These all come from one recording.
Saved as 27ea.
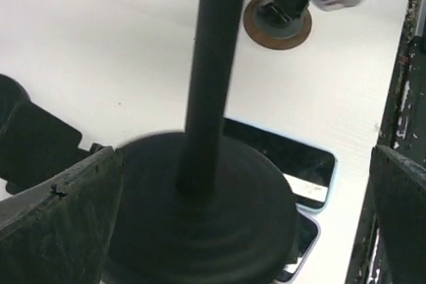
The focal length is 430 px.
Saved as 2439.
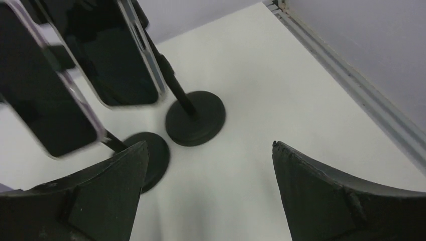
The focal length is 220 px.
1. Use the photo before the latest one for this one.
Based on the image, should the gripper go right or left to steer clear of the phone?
left
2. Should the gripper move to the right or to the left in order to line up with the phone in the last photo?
left
